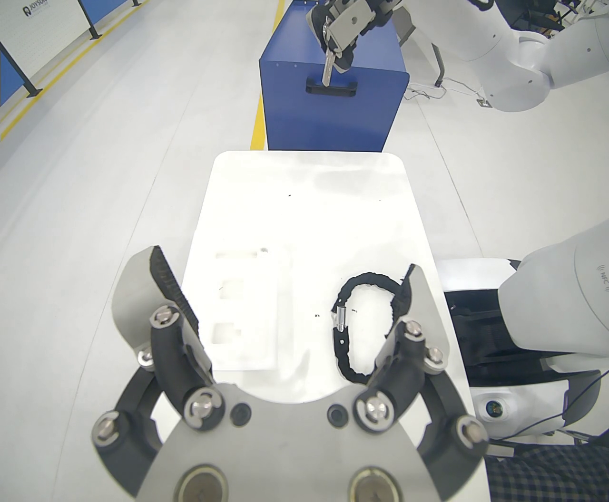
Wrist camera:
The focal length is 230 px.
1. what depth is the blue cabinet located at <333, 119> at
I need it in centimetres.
Looks like 69.2 centimetres.
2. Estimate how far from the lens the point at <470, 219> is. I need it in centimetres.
The camera is 139.2 centimetres from the point at <470, 219>.
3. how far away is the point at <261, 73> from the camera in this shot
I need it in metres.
The point at <261, 73> sits about 0.620 metres away.
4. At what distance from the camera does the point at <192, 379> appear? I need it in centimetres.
Approximately 7.0 centimetres.
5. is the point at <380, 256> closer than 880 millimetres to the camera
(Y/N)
Y
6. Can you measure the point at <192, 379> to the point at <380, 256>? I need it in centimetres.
It comes to 54.6 centimetres.
